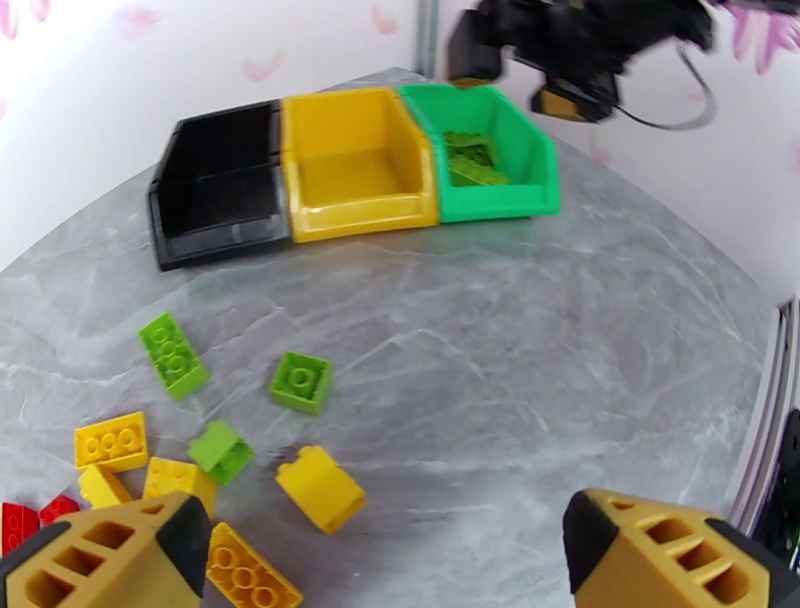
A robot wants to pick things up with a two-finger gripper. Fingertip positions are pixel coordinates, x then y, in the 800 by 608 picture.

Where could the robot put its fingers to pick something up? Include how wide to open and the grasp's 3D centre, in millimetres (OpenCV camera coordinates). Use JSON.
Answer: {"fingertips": [[268, 378], [343, 400]], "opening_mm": 55, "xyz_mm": [-56, 50, 274]}

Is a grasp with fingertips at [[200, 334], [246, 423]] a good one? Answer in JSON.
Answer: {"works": false, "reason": "slips"}

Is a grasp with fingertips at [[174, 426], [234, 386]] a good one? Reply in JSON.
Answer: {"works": false, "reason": "misses"}

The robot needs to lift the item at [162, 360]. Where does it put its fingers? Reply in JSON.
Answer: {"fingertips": [[149, 379], [203, 341]]}

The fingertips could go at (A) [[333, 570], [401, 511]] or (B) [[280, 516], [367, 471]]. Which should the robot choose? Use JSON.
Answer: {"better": "B", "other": "misses"}

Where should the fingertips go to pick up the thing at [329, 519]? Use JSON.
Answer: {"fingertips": [[288, 520], [356, 465]]}

